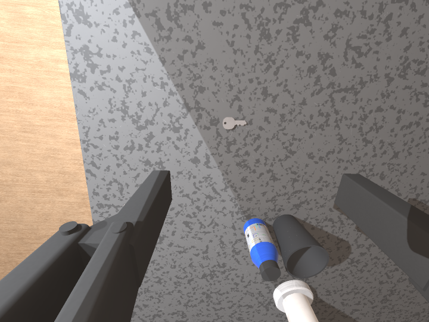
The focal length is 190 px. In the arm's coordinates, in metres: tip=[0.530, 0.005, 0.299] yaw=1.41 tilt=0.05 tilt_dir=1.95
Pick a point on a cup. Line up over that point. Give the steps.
Cup: at (295, 241)
Going straight down, the gripper lands at: (222, 121)
Error right in the image ≈ 0.118 m
Error up in the image ≈ -0.176 m
Image right, in the arm's axes = (cos(yaw), sin(yaw)) = (cos(1.41), sin(1.41)) = (0.160, 0.987)
Image up, in the arm's axes = (-sin(yaw), cos(yaw)) = (-0.987, 0.160)
Move = error right · image right + error up · image up = 0.118 · (0.160, 0.987) + (-0.176) · (-0.987, 0.160) = (0.193, 0.088) m
Goal = tip + move = (0.530, 0.005) + (0.193, 0.088) = (0.723, 0.093) m
Distance to move = √(0.193² + 0.088²) = 0.212 m
Lined up before moving (within 0.02 m)? 0.212 ≥ 0.02, so no
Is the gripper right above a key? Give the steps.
Key: at (232, 123)
Going straight down, the gripper lands at: (222, 121)
Error right in the image ≈ 0.015 m
Error up in the image ≈ -0.002 m
Image right, in the arm's axes = (cos(yaw), sin(yaw)) = (cos(1.41), sin(1.41)) = (0.160, 0.987)
Image up, in the arm's axes = (-sin(yaw), cos(yaw)) = (-0.987, 0.160)
Move = error right · image right + error up · image up = 0.015 · (0.160, 0.987) + (-0.002) · (-0.987, 0.160) = (0.004, 0.014) m
Goal = tip + move = (0.530, 0.005) + (0.004, 0.014) = (0.534, 0.019) m
Distance to move = √(0.004² + 0.014²) = 0.015 m
Lined up (within 0.02 m)? 0.015 < 0.02, so yes
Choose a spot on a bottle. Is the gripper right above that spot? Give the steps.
Bottle: at (262, 249)
Going straight down, the gripper lands at: (222, 121)
Error right in the image ≈ 0.066 m
Error up in the image ≈ -0.193 m
Image right, in the arm's axes = (cos(yaw), sin(yaw)) = (cos(1.41), sin(1.41)) = (0.160, 0.987)
Image up, in the arm's axes = (-sin(yaw), cos(yaw)) = (-0.987, 0.160)
Move = error right · image right + error up · image up = 0.066 · (0.160, 0.987) + (-0.193) · (-0.987, 0.160) = (0.201, 0.034) m
Goal = tip + move = (0.530, 0.005) + (0.201, 0.034) = (0.731, 0.039) m
Distance to move = √(0.201² + 0.034²) = 0.204 m
Lined up (within 0.02 m)? 0.204 ≥ 0.02, so no
